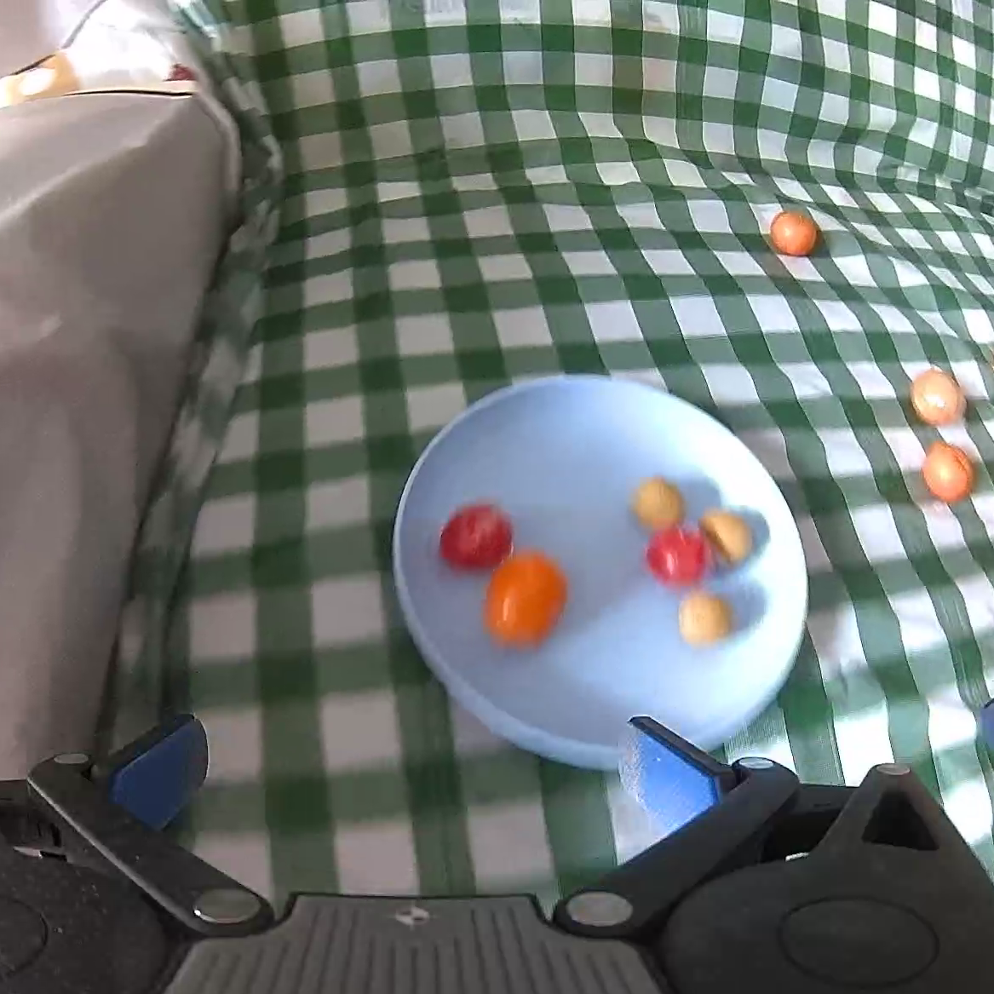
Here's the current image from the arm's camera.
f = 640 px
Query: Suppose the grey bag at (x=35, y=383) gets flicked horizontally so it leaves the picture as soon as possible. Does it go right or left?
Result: left
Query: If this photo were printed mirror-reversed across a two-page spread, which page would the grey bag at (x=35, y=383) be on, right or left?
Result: right
